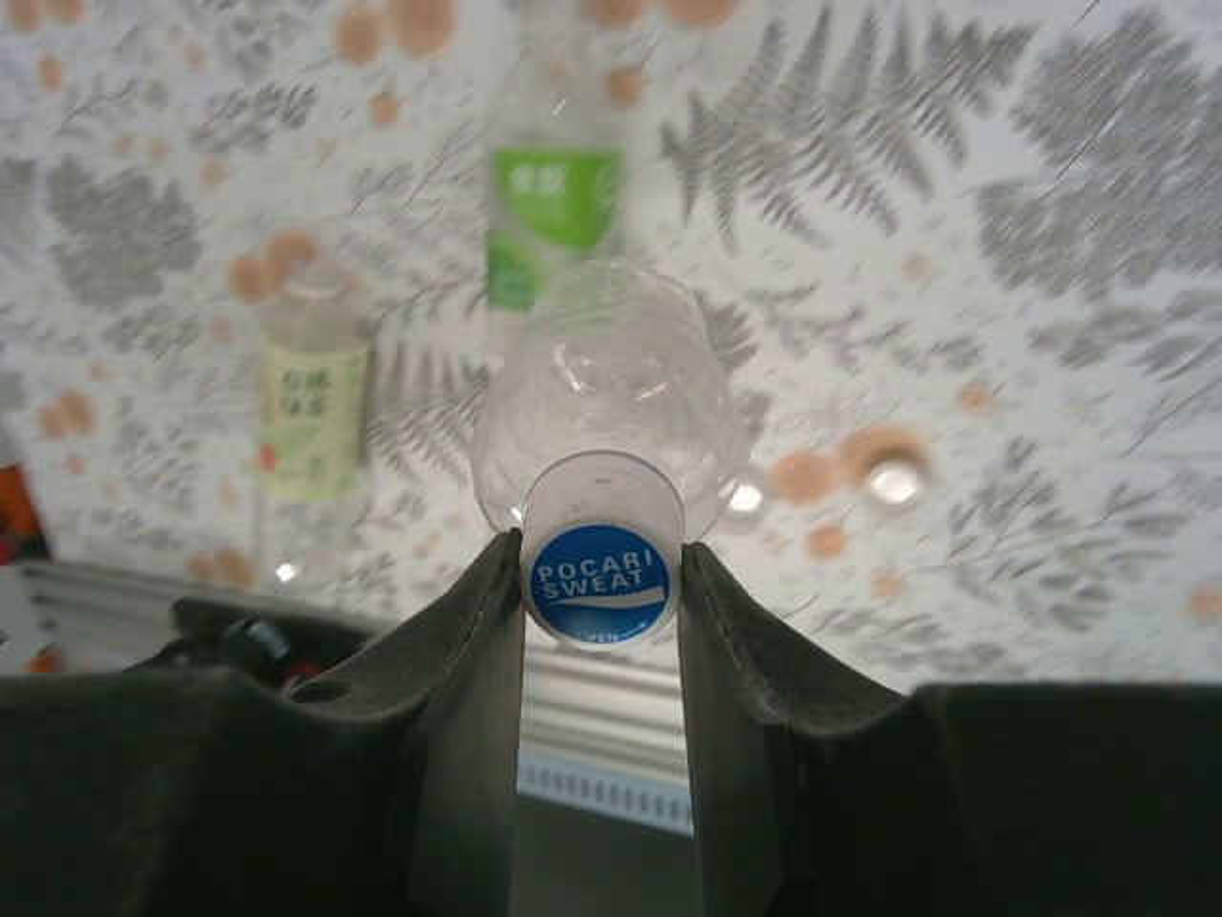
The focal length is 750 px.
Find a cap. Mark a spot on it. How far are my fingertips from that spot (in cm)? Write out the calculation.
Where the fingertips would meet: at (605, 552), depth ≈ 14.9 cm
Cap: at (604, 514), depth ≈ 12.0 cm
Ahead = object depth - fingertip depth = 12.0 - 14.9 = -2.9 cm
Right of the fingertips ≈ 0.0 cm
Down from the fingertips ≈ -1.0 cm
Straight-line distance = sqrt(ahead^2 + right^2 + down^2) = sqrt((-2.9)^2 + 0.0^2 + (-1.0)^2) = 3.1 cm
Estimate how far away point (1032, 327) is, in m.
0.328
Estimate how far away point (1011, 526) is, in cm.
36.3
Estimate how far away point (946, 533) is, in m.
0.375
